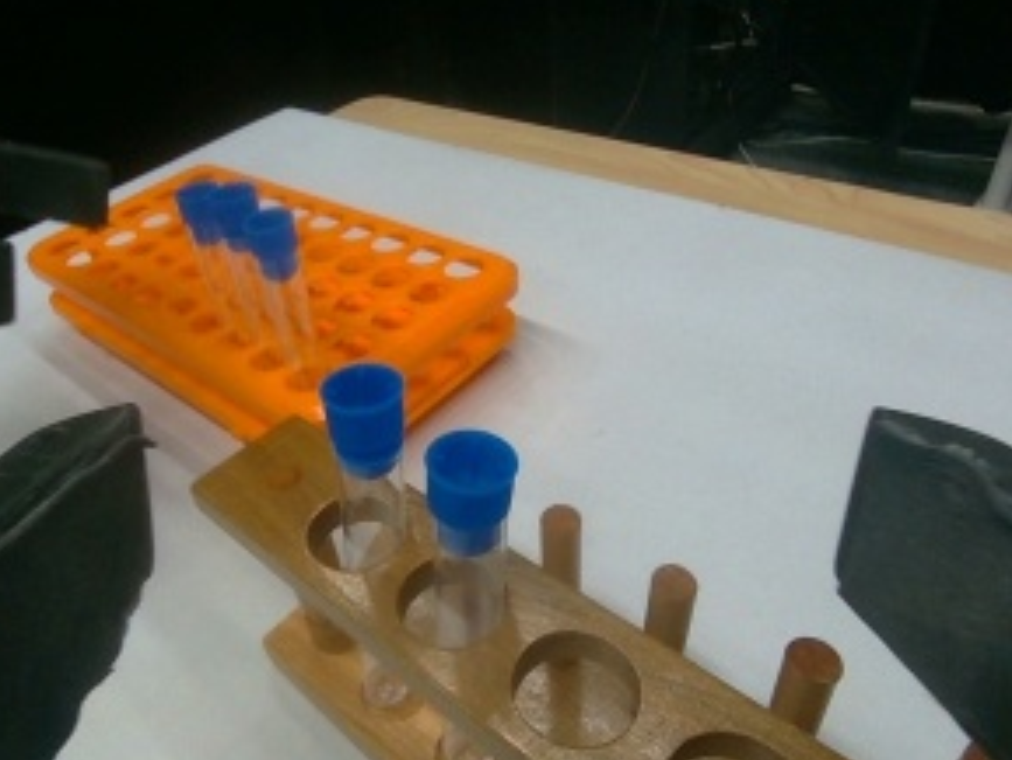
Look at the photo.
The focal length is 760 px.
If fog creeps into the image from the bottom edge, which of the blue-capped tube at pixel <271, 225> or the blue cap at pixel <362, 390> is swallowed first?
The blue cap

Suppose the image is rotated 180 degrees. Which of the blue cap at pixel <362, 390> or the blue-capped tube would end up nearer the bottom edge?
The blue-capped tube

If the two were slid sideways, each keeping its distance from the camera, until they overlapped in the picture, which of the blue-capped tube or the blue cap at pixel <362, 390> would be partly hidden?
The blue-capped tube

